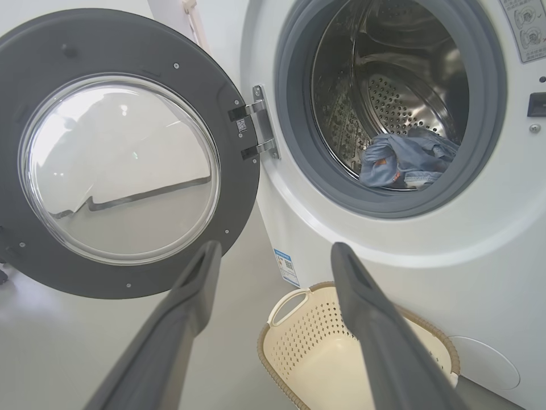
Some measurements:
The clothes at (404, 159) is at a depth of 0.454 m.
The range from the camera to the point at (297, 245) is 0.648 m.
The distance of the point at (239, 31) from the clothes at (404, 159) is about 0.336 m.
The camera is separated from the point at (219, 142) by 0.509 m.
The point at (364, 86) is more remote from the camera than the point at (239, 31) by 0.300 m.
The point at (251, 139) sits 0.542 m from the camera.
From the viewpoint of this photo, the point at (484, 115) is 0.295 m away.
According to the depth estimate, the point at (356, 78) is 0.766 m from the camera.
